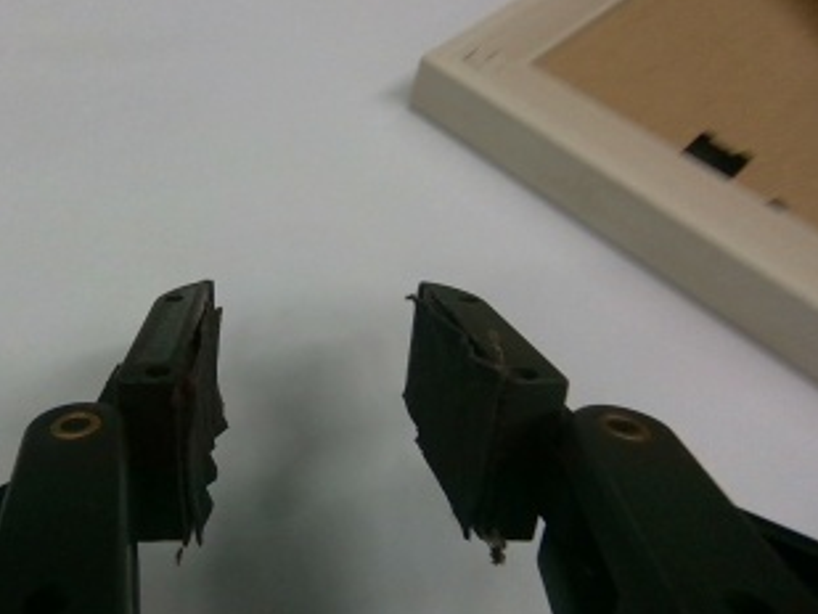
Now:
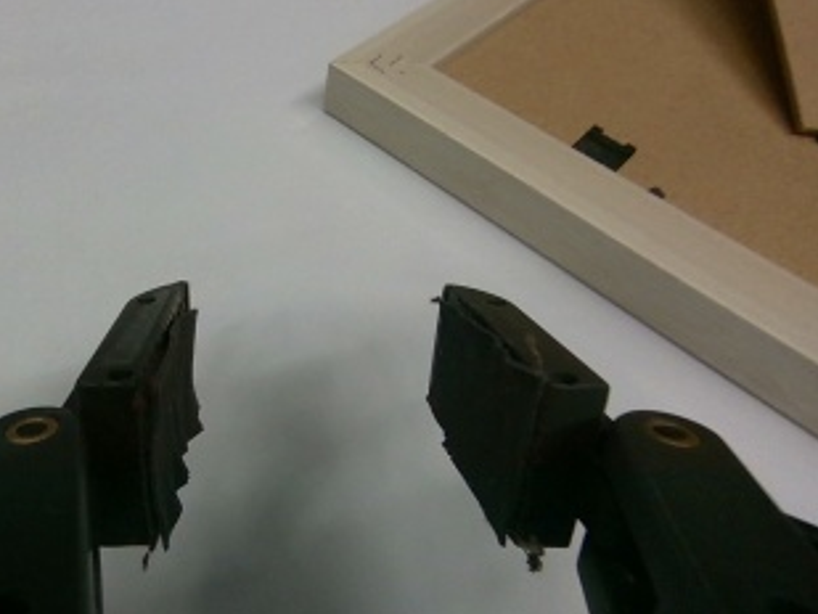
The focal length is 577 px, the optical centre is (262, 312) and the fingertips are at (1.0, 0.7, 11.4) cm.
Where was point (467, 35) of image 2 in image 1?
[565, 32]
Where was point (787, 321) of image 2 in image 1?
out of view
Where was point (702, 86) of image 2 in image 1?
[816, 91]
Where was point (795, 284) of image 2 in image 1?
out of view
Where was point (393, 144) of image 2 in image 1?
[486, 145]
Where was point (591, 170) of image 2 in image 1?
[702, 178]
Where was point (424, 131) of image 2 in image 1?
[521, 131]
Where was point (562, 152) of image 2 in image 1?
[670, 158]
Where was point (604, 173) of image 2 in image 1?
[716, 181]
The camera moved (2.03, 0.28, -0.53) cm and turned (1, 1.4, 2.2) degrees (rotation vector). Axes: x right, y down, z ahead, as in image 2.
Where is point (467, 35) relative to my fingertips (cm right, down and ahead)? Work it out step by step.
In image 1: (565, 32)
Lens distortion: small
Without the rotation = (565, 32) rotated by (-1, -1.4, -2.2) degrees = (534, 37)
Parallax in x = 534 - 467 = 67 px
Pixels from centre = 534 - 262 = 272 px
Depth = (focal length * move right - pixels from centre * move ahead) / parallax = (577 * 2.03 - 272 * (-0.53)) / 67 = (1171.31 - (-144.16)) / 67 = 1315.47 / 67 = 19.6 cm
Right of the camera = (x - centre x) * depth / focal length = (467 - 262) * 19.6 / 577 = 7.0 cm
Down from the camera = (y - centre y) * depth / focal length = (35 - 312) * 19.6 / 577 = -9.4 cm
From the fingertips = (right, down, depth) - fingertips = (7.0, -9.4, 19.6) - (1.0, 0.7, 11.4) = (6.0, -10.1, 8.2) cm
Between the fingers? no
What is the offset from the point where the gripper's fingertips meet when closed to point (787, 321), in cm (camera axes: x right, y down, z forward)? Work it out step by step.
In image 1: out of view, so can't triangulate
Depth by eye ~ 14.0 cm
Right of the camera ~ 12.9 cm
Down from the camera ~ 0.2 cm
From the fingertips = (right, down, depth) - fingertips = (12.9, 0.2, 14.0) - (1.0, 0.7, 11.4) = (11.9, -0.5, 2.6) cm
Between the fingers? no
